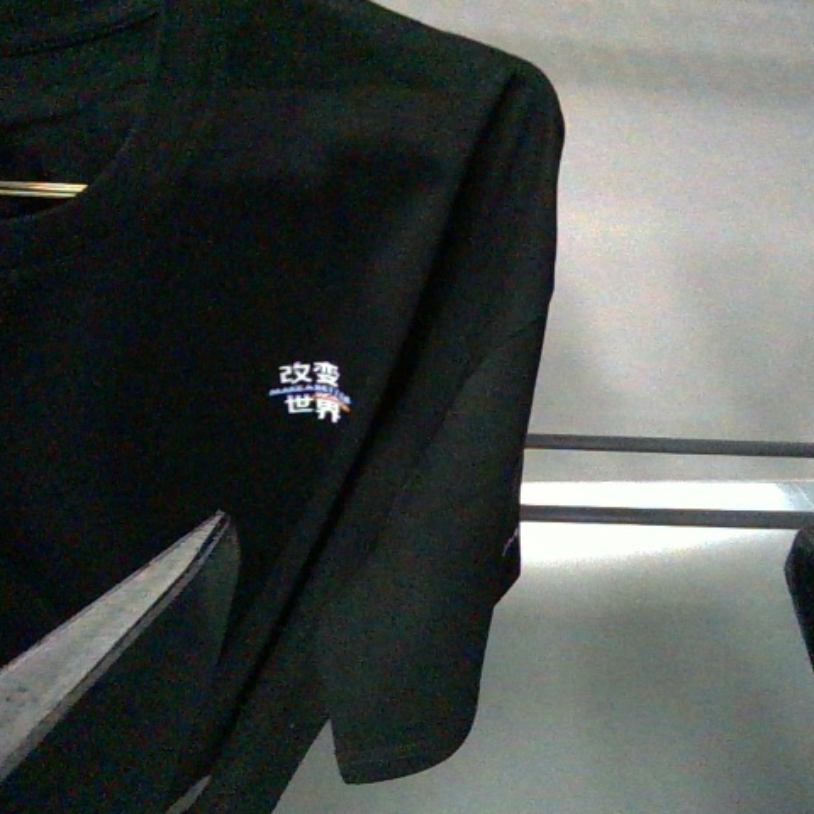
how far ahead of the gripper tips is the black T-shirt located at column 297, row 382 along its axis
Roughly is fine.
20 centimeters
gripper to the black T-shirt: go left or go right?
Left
